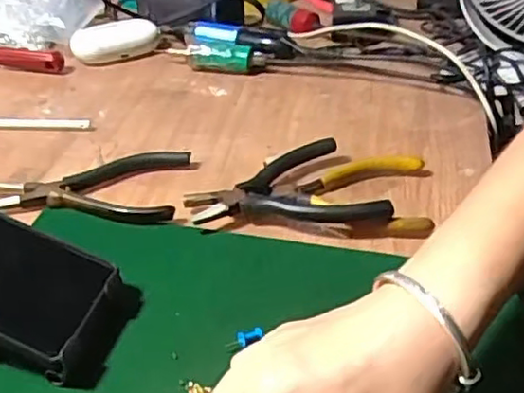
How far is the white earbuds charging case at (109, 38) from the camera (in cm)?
66.8
